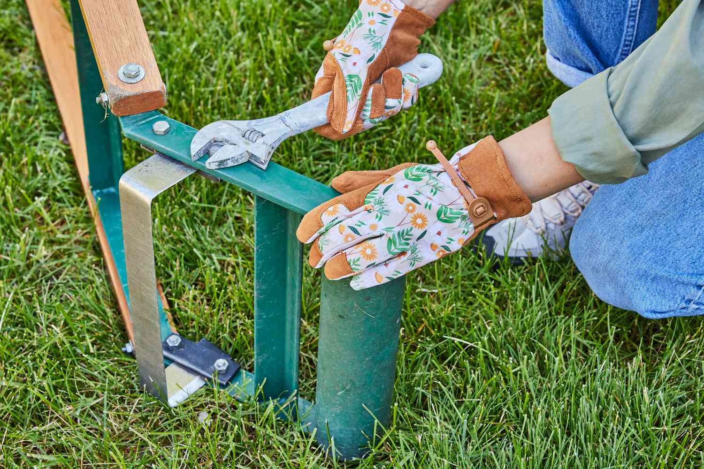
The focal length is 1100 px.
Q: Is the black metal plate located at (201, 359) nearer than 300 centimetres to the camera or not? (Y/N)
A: Y
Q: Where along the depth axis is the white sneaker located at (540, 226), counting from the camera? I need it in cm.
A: Estimated at 148.1 centimetres.
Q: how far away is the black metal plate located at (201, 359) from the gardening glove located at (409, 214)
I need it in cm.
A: Straight line: 40.3 centimetres.
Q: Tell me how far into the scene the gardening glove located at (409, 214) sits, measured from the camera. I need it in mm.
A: That's 1055 millimetres.
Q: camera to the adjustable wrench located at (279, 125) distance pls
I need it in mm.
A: It's roughly 1167 millimetres from the lens.
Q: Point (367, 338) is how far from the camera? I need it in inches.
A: Estimated at 44.2 inches.
